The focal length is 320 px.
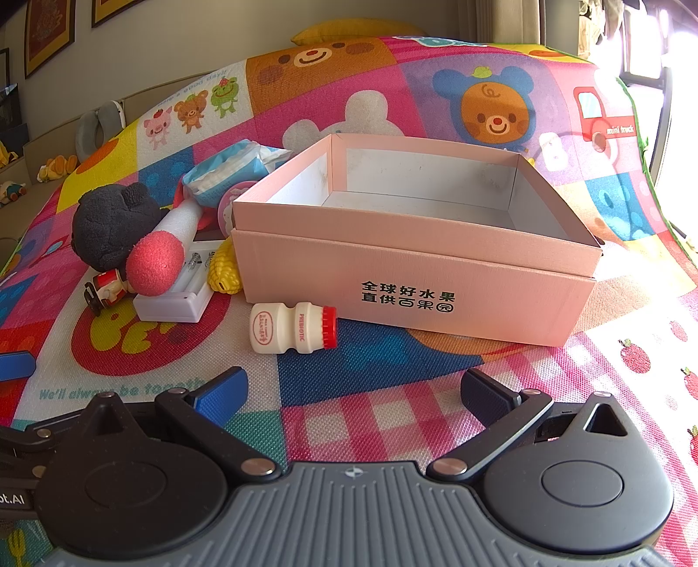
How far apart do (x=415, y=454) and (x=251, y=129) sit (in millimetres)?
395

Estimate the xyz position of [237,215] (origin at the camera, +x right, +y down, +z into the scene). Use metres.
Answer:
(-0.061, -0.041, 0.160)

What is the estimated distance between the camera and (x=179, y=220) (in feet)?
0.66

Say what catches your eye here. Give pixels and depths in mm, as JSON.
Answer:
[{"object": "small white probiotic bottle", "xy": [292, 328], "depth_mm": 153}, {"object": "blue tissue pack", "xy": [231, 170], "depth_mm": 215}, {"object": "colourful cartoon-printed mat", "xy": [392, 393], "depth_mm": 146}, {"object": "yellow toy corn cob", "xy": [224, 273], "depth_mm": 185}]

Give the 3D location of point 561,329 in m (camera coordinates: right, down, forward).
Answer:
(0.116, 0.020, 0.154)

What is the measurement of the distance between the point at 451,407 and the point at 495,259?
0.07 meters

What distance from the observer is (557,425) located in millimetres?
73

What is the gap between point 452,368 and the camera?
157mm

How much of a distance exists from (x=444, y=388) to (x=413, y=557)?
118 millimetres

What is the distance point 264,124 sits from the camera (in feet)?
1.17

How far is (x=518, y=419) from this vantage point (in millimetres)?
70

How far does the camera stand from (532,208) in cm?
23.3

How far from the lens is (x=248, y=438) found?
4.95 inches

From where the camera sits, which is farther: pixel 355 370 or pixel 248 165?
pixel 248 165

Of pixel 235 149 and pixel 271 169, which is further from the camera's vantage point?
pixel 271 169

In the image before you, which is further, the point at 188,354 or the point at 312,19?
the point at 312,19

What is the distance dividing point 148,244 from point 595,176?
0.47 meters

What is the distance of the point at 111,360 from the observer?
154mm
